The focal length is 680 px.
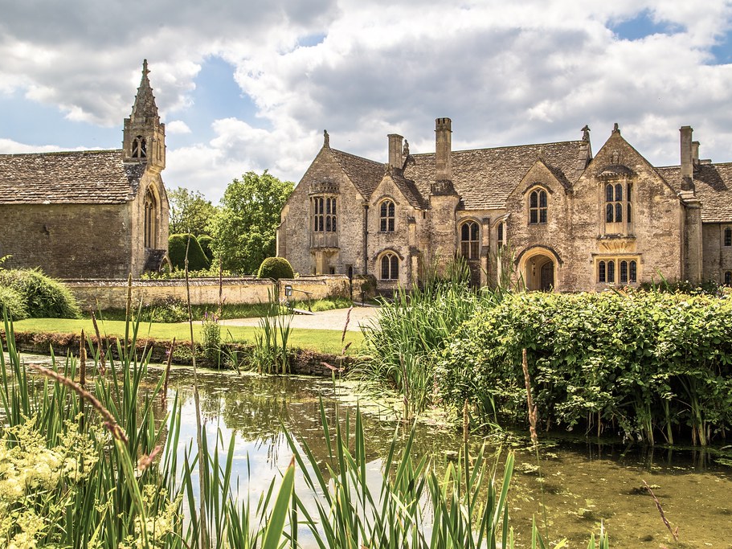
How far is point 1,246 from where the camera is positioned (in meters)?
33.1

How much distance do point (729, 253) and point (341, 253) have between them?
20.6m

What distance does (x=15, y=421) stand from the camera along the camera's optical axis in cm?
399

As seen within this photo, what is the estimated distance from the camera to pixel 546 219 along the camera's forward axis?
34629 millimetres

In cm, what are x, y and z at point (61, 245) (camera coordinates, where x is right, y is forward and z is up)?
(-1455, 3248, 138)

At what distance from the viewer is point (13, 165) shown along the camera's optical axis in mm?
35368

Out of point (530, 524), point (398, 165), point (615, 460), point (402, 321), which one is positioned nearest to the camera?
point (530, 524)

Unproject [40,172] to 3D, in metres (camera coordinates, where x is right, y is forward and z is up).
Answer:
(-16.53, 34.55, 5.19)

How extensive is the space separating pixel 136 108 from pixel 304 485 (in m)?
31.4

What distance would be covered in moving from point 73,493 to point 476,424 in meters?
6.38

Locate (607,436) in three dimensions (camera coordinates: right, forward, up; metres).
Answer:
(3.11, 8.73, -2.08)

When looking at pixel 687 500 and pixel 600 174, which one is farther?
pixel 600 174

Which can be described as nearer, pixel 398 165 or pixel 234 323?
pixel 234 323

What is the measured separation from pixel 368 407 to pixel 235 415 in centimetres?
197

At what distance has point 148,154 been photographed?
111ft

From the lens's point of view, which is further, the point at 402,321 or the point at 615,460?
the point at 402,321

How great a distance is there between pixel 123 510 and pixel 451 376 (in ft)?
20.8

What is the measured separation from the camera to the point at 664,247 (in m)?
31.9

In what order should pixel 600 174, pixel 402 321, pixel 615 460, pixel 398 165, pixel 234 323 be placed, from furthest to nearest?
pixel 398 165 → pixel 600 174 → pixel 234 323 → pixel 402 321 → pixel 615 460

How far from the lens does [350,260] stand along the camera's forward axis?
128 feet

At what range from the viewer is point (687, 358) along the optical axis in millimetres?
8020

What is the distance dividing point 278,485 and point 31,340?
454 inches

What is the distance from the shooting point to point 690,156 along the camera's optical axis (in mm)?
36791
